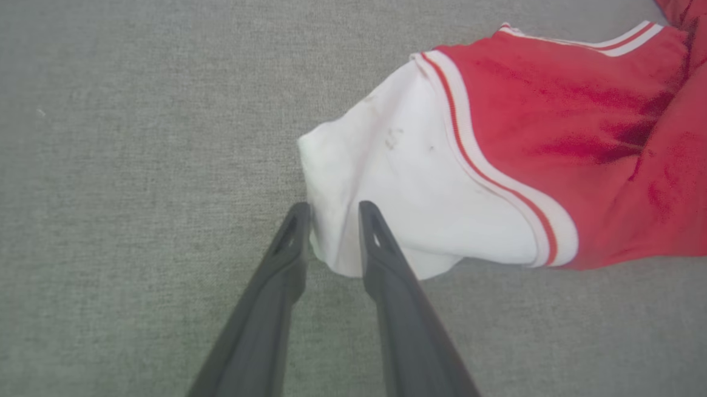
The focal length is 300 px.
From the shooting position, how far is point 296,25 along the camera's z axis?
0.582ft

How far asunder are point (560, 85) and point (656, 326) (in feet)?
0.488

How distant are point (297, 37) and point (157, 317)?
163 mm

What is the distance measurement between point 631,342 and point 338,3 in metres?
0.263

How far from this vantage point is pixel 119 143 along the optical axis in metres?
0.138

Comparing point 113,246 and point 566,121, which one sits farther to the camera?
point 566,121

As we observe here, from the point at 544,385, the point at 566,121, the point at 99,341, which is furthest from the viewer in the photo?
the point at 566,121

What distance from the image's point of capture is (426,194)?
0.434 feet

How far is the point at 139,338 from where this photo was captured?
4.71 inches

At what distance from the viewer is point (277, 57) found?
0.167 metres

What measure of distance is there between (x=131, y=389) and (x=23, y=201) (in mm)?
98

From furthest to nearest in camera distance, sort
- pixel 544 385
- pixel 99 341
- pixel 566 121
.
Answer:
pixel 566 121 → pixel 544 385 → pixel 99 341

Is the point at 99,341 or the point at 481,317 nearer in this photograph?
the point at 99,341

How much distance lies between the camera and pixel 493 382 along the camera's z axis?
14.1 cm

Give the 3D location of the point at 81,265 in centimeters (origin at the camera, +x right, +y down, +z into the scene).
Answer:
(-11.8, 2.9, 12.2)

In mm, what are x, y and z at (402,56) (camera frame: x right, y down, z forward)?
(30, -87, 182)

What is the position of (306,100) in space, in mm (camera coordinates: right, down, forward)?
(-26, -54, 161)

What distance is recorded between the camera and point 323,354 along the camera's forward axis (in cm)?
13.0

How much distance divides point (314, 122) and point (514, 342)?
0.149 meters

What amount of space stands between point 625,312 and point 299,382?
6.91 inches

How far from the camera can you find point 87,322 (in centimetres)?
11.8

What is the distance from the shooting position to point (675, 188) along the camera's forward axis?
0.149m
